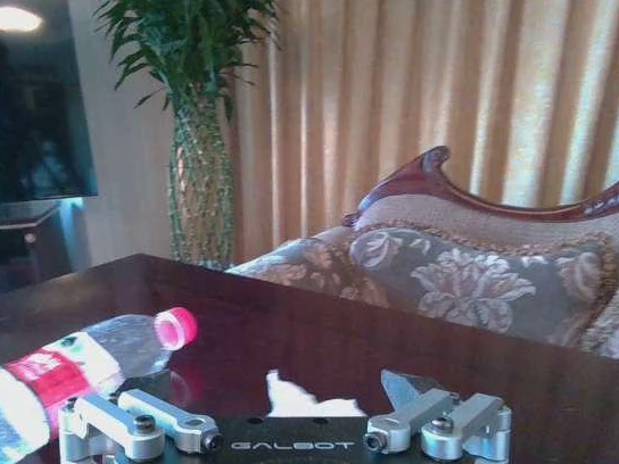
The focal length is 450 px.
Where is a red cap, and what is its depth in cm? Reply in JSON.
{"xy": [175, 324], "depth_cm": 36.4}
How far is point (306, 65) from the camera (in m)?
2.262
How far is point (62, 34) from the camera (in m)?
2.025
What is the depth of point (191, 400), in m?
0.327
